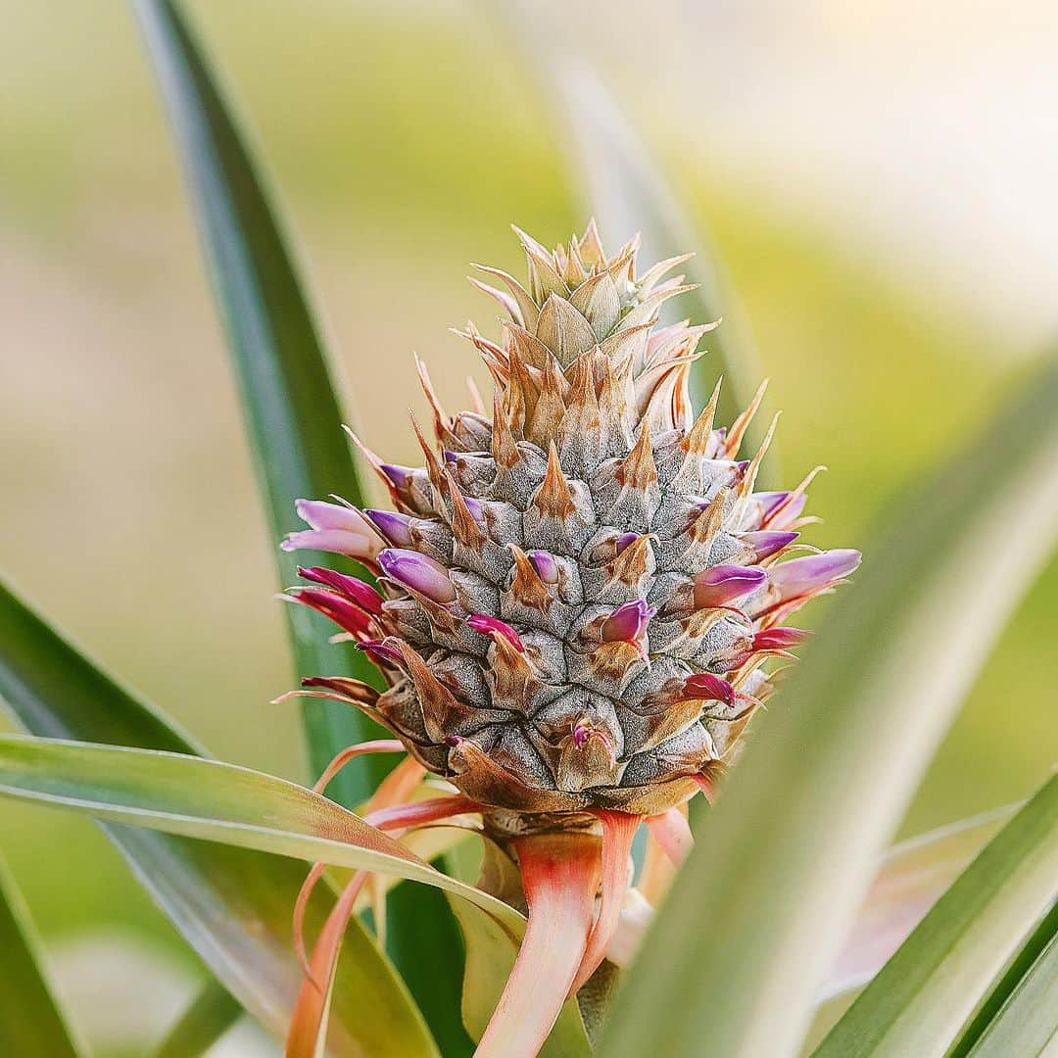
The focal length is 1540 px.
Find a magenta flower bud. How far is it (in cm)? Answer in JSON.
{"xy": [812, 571], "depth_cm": 30.8}
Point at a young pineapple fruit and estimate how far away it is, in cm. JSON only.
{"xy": [571, 562], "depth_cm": 29.2}
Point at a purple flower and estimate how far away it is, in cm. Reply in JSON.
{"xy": [418, 573], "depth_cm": 29.1}
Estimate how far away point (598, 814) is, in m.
0.295
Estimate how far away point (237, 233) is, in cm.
38.4
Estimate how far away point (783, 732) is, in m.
0.196
